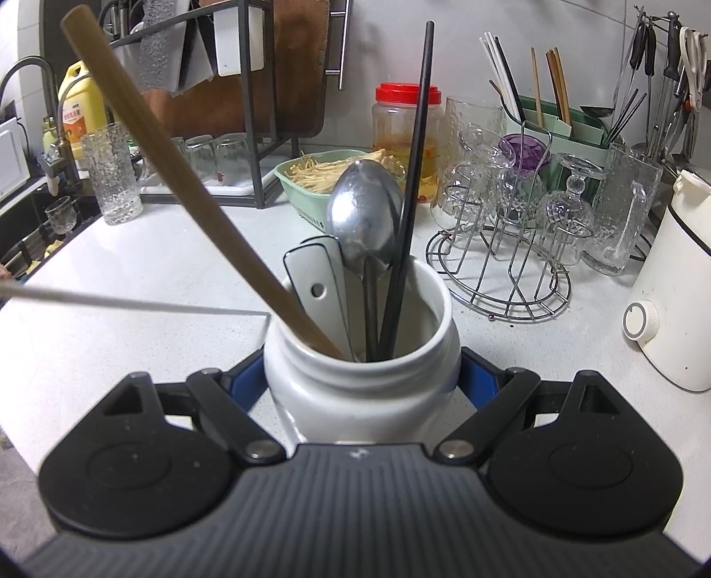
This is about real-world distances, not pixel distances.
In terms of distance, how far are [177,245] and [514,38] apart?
56.5 cm

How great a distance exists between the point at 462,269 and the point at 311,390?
283 mm

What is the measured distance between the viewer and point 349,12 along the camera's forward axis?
0.37 m

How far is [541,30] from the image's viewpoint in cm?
33.7

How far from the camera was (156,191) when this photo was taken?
477 mm

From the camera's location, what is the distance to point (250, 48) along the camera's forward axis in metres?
0.34

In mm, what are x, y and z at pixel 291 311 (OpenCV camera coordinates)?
(-19, 10, 89)

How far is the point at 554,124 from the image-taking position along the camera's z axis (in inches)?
14.35

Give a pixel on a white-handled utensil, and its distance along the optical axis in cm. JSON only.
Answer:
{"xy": [318, 294], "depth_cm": 12.1}

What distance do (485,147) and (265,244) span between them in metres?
0.27

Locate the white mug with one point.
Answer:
(362, 369)

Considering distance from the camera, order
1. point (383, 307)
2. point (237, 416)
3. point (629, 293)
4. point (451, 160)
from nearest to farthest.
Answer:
point (237, 416), point (383, 307), point (629, 293), point (451, 160)

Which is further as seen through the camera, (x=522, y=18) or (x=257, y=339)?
(x=522, y=18)

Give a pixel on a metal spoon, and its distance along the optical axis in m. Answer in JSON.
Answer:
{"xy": [365, 214], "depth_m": 0.127}

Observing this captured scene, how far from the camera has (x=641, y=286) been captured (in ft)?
0.83

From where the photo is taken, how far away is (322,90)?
429 millimetres

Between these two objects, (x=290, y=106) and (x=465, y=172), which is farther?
(x=290, y=106)

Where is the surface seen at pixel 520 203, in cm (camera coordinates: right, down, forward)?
(17.2, -7.6, 31.8)

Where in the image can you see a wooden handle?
(187, 187)

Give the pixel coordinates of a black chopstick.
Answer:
(409, 191)

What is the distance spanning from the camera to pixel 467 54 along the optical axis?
0.40 meters

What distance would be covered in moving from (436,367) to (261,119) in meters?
0.47
